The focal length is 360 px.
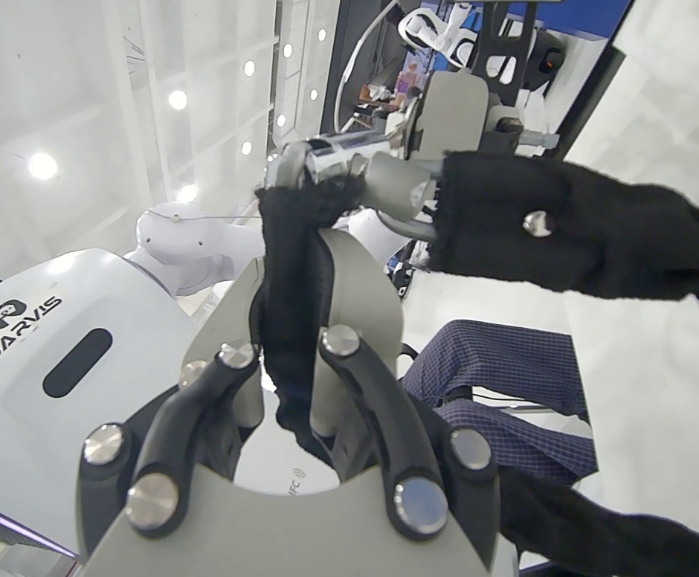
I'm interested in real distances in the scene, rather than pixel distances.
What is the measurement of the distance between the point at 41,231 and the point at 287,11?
17.319 ft

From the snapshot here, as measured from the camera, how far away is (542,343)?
110.6cm

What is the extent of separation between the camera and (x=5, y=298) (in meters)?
0.286

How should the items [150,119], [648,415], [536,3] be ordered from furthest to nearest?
[150,119] > [648,415] > [536,3]

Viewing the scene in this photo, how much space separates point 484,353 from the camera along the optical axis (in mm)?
1117

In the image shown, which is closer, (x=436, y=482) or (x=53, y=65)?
(x=436, y=482)

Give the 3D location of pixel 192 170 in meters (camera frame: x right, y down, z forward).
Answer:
(-2.440, -1.777, 5.076)

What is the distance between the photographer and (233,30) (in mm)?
4729

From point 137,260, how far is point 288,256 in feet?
1.414

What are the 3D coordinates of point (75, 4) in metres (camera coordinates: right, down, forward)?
(-2.599, -2.717, 2.755)

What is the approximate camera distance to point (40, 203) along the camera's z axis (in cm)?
317.2

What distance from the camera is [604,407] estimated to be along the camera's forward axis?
291 mm

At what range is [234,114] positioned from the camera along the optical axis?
557.2 centimetres

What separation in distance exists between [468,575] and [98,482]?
0.213 feet

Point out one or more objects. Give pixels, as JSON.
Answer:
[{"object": "black-sleeved cable lock", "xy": [506, 236]}]

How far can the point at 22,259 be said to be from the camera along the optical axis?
3.195 m

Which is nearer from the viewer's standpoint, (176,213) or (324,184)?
(324,184)
